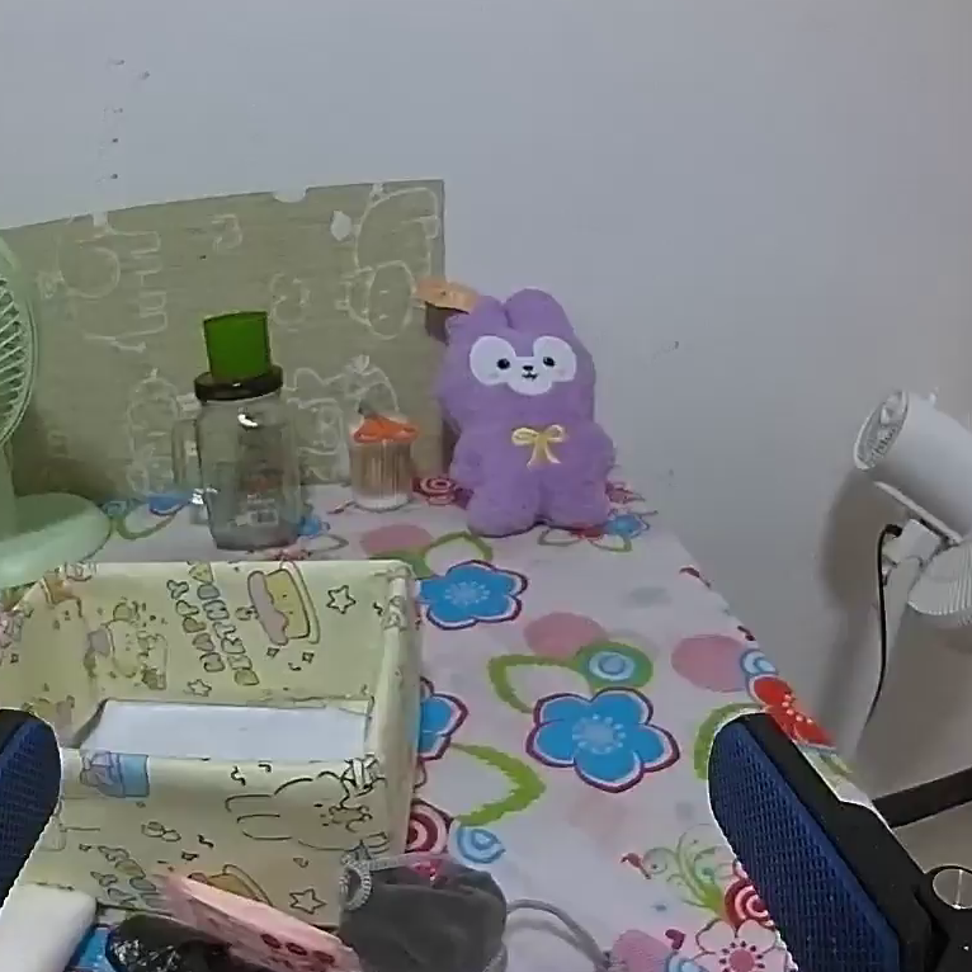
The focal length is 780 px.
Suppose a depth sensor's output is colored so far things are bright and near things are dark. Which of the pink wet-wipe pack or the purple plush rabbit shows up brighter? -> The purple plush rabbit.
A robot must accept the correct claim about distance to the camera. Which does it accept: the purple plush rabbit is nearer or the pink wet-wipe pack is nearer? -> The pink wet-wipe pack is nearer.
If you were moving the pink wet-wipe pack instead, would you move it left or right, as the camera sees it, to put it dead centre? -> Right.
After a horizontal flip of the picture, would the purple plush rabbit sit further to the right or left than the pink wet-wipe pack? -> Left.
